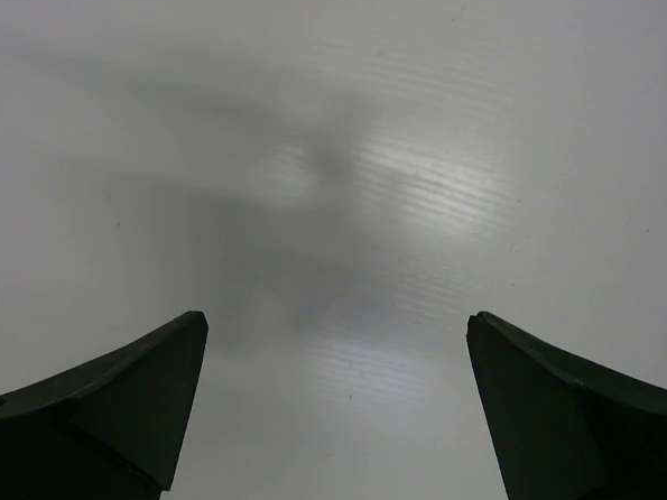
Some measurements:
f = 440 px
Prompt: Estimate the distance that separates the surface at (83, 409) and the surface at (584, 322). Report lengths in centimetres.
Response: It comes to 24.8 cm.

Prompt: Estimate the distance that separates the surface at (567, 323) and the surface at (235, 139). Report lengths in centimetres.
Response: It comes to 20.6 cm.

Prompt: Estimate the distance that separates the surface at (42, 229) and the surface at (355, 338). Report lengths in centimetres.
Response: It comes to 17.6 cm.

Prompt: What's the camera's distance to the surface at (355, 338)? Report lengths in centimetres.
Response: I'd estimate 24.5 cm.

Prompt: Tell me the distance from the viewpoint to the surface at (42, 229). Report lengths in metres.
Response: Roughly 0.232 m.

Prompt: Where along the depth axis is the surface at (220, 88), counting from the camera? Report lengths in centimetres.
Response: About 21.8 cm.

